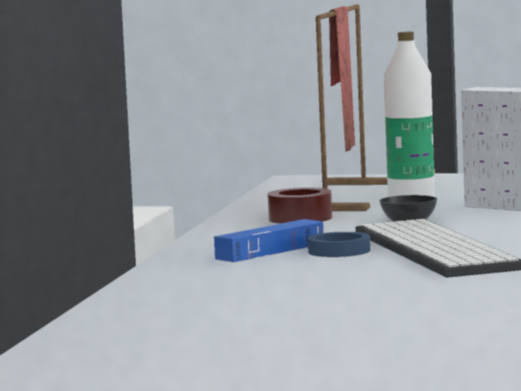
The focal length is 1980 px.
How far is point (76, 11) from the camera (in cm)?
384.3
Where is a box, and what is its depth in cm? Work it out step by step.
Pixel: (265, 240)
Opposite edges: (266, 227), (271, 254)
Size in the image = sqrt((271 - 266)**2 + (254 - 227)**2) = 27 px
Actual size ~ 4.6 cm
Distance = focal length * actual size / size in the image = 1980 * 4.6 / 27 = 337.3 cm
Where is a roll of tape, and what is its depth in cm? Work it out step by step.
Pixel: (299, 204)
Opposite edges: (267, 206), (331, 203)
Size in the image = sqrt((331 - 267)**2 + (206 - 203)**2) = 64 px
Actual size ~ 11.2 cm
Distance = focal length * actual size / size in the image = 1980 * 11.2 / 64 = 346.5 cm
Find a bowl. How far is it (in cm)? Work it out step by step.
Pixel: (408, 207)
Opposite edges: (382, 209), (434, 205)
Size in the image = sqrt((434 - 382)**2 + (209 - 205)**2) = 52 px
Actual size ~ 9.0 cm
Distance = focal length * actual size / size in the image = 1980 * 9.0 / 52 = 342.7 cm
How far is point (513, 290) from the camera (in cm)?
282.3
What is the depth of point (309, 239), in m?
3.180
